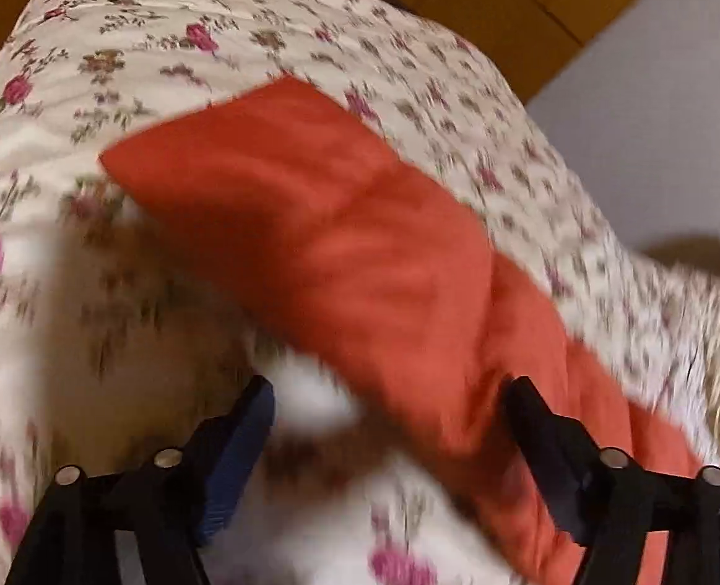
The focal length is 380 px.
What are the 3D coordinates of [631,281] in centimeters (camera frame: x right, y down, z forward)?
(28.9, -1.0, 33.2)

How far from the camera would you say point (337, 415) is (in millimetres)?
129

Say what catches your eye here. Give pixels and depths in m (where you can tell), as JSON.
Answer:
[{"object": "orange sleeve", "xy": [343, 243]}, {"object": "floral cover", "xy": [113, 57], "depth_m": 0.151}]

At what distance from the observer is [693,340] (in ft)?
1.512

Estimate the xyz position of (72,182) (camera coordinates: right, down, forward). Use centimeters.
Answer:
(-11.2, -4.1, 11.1)

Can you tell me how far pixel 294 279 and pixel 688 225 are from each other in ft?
4.734

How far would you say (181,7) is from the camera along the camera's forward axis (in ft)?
0.662

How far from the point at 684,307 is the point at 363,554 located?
2.359 feet

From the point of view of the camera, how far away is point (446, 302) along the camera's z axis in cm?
11.8

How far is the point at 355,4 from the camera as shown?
1.120 ft

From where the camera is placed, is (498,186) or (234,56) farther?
(498,186)

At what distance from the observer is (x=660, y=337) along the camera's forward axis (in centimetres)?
31.4

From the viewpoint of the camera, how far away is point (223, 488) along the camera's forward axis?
70 mm

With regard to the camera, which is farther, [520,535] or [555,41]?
[555,41]

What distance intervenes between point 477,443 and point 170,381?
0.317 feet

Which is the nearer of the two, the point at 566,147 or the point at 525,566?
the point at 525,566

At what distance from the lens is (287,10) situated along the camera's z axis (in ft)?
0.867
